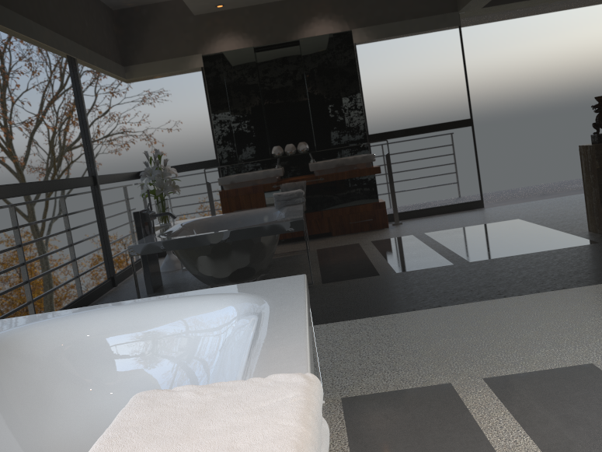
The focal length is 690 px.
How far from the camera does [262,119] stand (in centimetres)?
382

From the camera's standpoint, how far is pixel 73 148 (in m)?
3.84

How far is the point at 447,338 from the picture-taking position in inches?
131

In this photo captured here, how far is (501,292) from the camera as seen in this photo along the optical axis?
3919mm

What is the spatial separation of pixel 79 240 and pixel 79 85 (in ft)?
2.86

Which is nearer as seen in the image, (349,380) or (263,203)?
(349,380)

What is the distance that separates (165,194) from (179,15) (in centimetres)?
99

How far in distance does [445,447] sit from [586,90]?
243cm

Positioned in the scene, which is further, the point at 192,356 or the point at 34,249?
the point at 34,249

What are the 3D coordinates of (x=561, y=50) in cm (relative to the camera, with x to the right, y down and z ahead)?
(141, -95, 378)

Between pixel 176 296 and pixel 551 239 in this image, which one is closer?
pixel 176 296

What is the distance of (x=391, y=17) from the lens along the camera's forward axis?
3765mm

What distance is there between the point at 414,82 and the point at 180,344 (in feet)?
6.77

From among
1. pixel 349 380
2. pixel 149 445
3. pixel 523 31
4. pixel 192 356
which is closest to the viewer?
pixel 149 445

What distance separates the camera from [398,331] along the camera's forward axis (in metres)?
3.57

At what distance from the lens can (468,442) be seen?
2186 mm

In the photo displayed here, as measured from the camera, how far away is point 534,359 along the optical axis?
285 cm

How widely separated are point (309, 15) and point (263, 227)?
1.19m

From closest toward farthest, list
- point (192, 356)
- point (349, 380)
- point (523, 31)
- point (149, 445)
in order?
point (149, 445), point (192, 356), point (349, 380), point (523, 31)

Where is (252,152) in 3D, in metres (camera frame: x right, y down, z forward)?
(-0.27, -0.41, 3.84)

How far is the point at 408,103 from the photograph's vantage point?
381 cm

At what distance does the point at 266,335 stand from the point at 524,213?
8.03 ft

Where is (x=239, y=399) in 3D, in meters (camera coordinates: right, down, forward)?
(-0.09, 0.25, 1.00)
